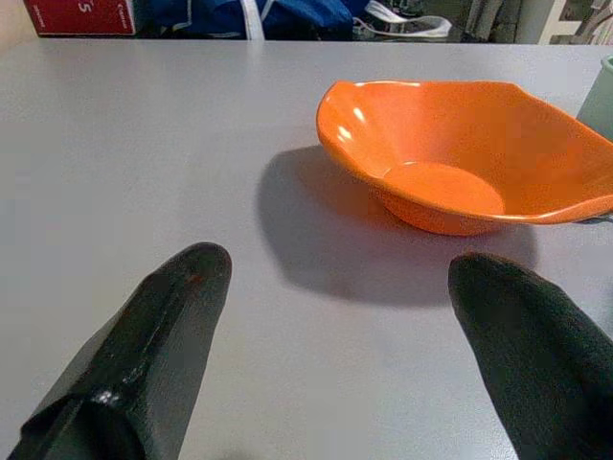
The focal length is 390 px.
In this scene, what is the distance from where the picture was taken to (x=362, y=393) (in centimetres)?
15.9

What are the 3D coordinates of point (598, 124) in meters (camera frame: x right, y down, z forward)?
(0.223, -0.082, 0.300)

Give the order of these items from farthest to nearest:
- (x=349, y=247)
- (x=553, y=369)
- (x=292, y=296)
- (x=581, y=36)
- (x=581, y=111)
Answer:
(x=581, y=36), (x=581, y=111), (x=349, y=247), (x=292, y=296), (x=553, y=369)

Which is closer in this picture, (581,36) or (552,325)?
(552,325)

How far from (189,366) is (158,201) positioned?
0.694ft

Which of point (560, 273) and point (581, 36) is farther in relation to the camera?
point (581, 36)

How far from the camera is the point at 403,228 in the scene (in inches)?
9.84

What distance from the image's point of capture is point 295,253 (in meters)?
0.227

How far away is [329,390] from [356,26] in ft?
2.265

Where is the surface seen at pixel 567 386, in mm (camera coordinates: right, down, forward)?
(41, 25, 62)

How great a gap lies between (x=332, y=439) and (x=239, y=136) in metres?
0.267

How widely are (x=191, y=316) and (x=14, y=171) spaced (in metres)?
0.298

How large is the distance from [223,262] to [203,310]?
16mm

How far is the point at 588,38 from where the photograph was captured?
2.919 ft

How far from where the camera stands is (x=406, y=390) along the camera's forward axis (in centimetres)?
16.0

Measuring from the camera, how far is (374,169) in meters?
0.294

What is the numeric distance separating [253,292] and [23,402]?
104 millimetres

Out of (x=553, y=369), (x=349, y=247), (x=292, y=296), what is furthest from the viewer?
(x=349, y=247)

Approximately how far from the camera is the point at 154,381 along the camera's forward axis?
61 mm

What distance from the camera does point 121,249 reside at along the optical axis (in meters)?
0.224

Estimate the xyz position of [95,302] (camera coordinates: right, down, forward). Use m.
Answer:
(-0.108, 0.036, 0.193)

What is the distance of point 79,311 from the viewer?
0.619 feet

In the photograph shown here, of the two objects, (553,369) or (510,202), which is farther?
(510,202)
